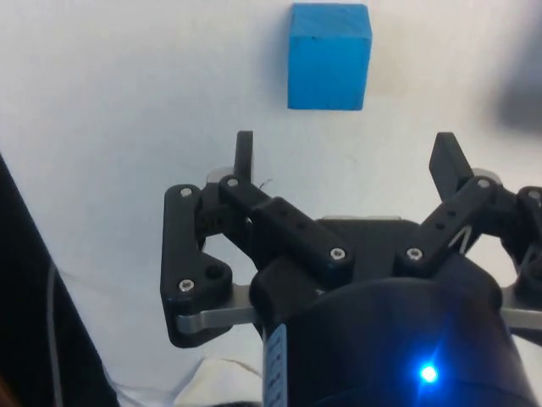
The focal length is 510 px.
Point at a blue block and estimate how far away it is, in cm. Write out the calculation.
Location: (330, 34)
Edge pixels: (288, 55), (368, 57)
Size in pixels = √((368 − 288)² + (57 − 55)²) = 80 px
Physical size ≈ 4.7 cm
Distance = focal length × physical size ÷ size in pixels = 510 × 4.7 ÷ 80 = 30.0 cm
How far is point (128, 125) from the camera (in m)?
0.415
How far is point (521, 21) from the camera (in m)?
0.339
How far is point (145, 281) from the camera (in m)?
0.548
